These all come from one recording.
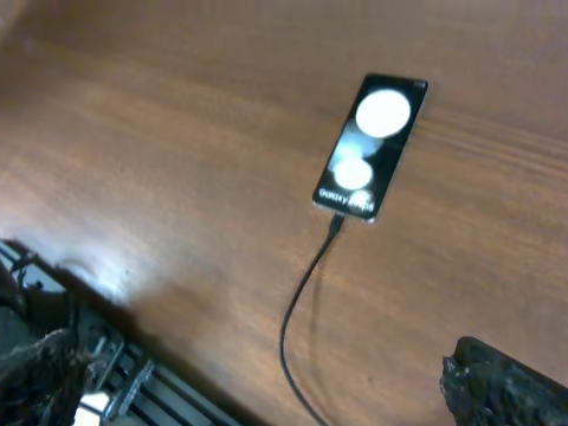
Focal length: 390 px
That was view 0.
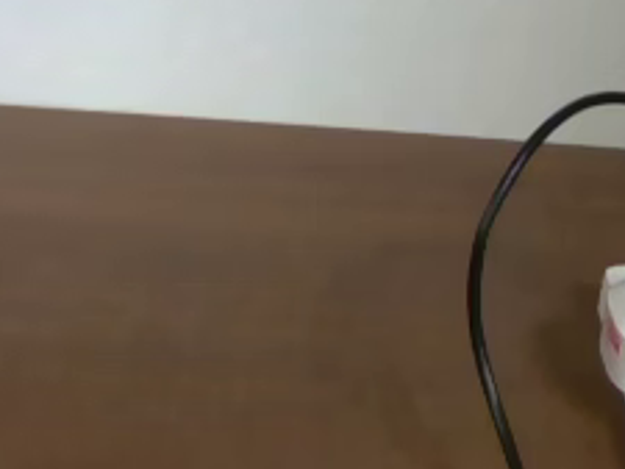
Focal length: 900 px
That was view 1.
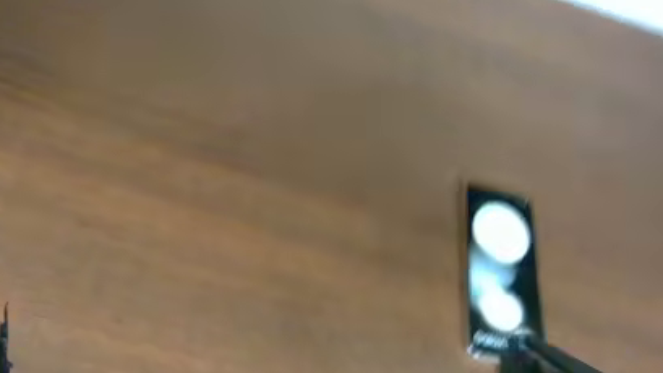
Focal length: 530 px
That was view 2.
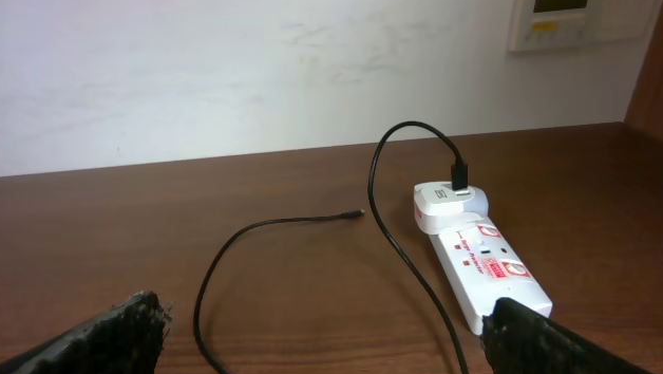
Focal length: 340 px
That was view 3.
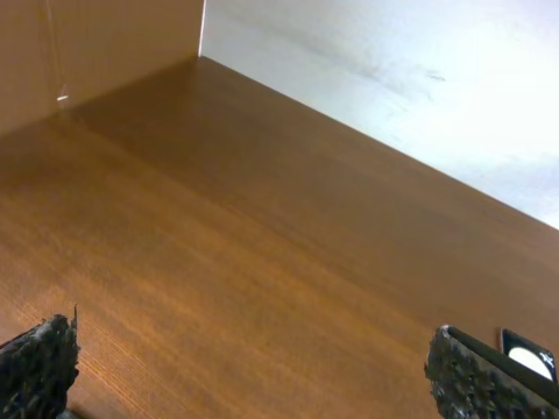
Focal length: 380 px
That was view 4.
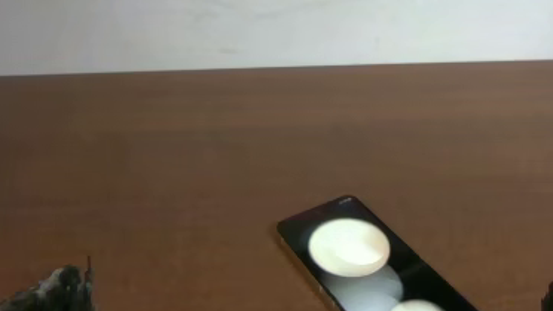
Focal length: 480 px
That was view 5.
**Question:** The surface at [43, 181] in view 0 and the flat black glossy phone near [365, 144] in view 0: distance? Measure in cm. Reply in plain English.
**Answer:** Going straight from the surface at [43, 181] in view 0 to the flat black glossy phone near [365, 144] in view 0 covers 47.8cm.

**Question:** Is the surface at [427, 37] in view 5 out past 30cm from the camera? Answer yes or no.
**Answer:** Yes.

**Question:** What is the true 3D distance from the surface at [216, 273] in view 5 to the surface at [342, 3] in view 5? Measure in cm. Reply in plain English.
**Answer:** The Euclidean distance from the surface at [216, 273] in view 5 to the surface at [342, 3] in view 5 measures 37.9cm.

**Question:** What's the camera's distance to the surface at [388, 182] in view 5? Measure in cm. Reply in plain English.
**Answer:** The camera's distance to the surface at [388, 182] in view 5 comes out to 41.1cm.

